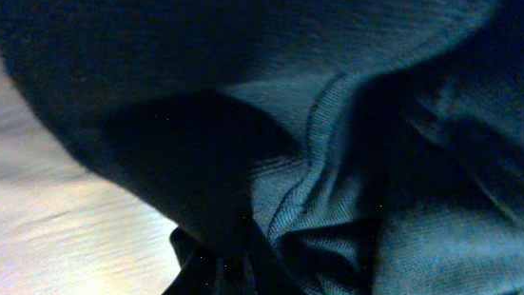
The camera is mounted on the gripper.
Question: Would lining up on the black fabric at column 291, row 90 mean heading right? Return a boolean.
Answer: true

Question: Tell me how much farther the gripper must advance to line up with the black fabric at column 291, row 90. Round it.
Answer: 1 cm

